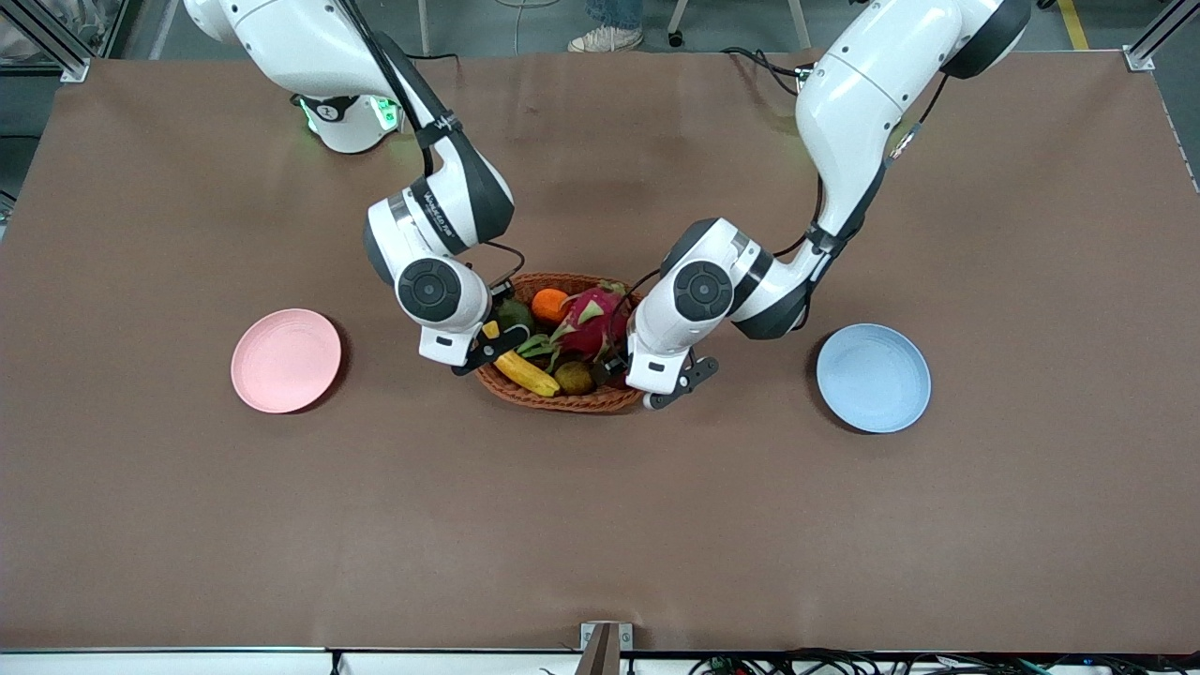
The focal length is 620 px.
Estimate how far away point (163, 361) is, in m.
1.137
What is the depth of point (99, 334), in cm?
115.6
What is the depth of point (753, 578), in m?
0.991
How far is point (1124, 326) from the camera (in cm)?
113.3
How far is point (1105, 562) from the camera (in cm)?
98.6
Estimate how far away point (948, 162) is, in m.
1.265
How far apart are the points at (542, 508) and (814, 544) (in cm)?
45.0
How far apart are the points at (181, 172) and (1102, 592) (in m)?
1.848
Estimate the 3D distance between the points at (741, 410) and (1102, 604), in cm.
62.3
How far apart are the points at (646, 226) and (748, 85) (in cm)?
41.8
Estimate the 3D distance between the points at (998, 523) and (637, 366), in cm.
69.9
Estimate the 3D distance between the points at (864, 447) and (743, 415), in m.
0.210
